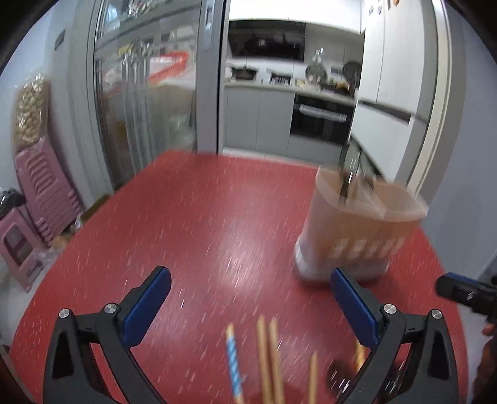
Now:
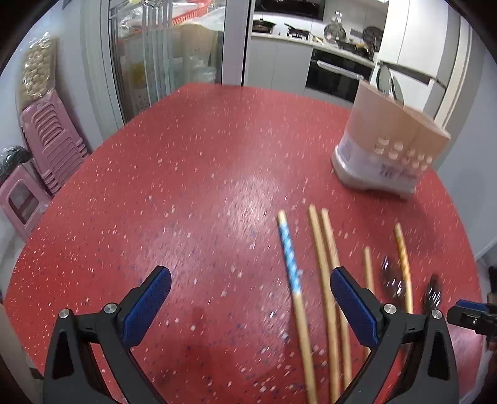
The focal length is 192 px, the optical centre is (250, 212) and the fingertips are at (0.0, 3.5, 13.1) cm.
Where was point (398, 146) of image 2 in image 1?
[361, 240]
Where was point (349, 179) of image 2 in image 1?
[307, 278]
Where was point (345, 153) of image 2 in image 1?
[303, 252]
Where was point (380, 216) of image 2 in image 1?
[339, 312]
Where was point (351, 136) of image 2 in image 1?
[308, 238]
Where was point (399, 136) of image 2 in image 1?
[360, 233]
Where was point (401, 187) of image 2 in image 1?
[368, 272]
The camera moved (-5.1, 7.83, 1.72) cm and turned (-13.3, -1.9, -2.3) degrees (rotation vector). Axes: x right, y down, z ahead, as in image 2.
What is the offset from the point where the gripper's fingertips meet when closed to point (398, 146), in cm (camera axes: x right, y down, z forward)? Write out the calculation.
In image 1: (361, 240)
Lens distortion: too large to triangulate
Depth ≈ 16.8 cm
Right of the camera ≈ 17.5 cm
Down from the camera ≈ -7.9 cm
Offset = (right, down, depth) − fingertips = (17.5, -7.9, 16.8) − (0.0, 3.5, 13.1) = (17.5, -11.4, 3.7) cm
If I closed now, would that point be between the fingertips? no
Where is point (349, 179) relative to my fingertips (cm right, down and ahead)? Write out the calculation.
In image 1: (307, 278)
Lens distortion: too large to triangulate
Depth ≈ 22.5 cm
Right of the camera ≈ 12.8 cm
Down from the camera ≈ -4.3 cm
Offset = (right, down, depth) − fingertips = (12.8, -4.3, 22.5) − (0.0, 3.5, 13.1) = (12.8, -7.8, 9.4) cm
If I closed now, would that point be between the fingertips? no
